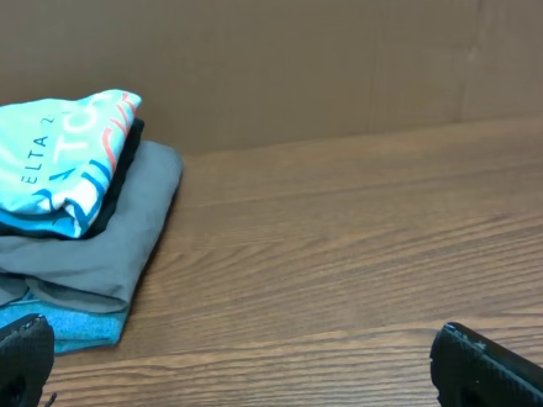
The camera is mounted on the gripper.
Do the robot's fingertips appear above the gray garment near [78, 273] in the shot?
no
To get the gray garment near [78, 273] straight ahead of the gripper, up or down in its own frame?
down
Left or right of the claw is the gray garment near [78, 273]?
left
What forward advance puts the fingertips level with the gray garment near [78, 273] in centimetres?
18.1
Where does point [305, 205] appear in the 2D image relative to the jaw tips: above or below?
above
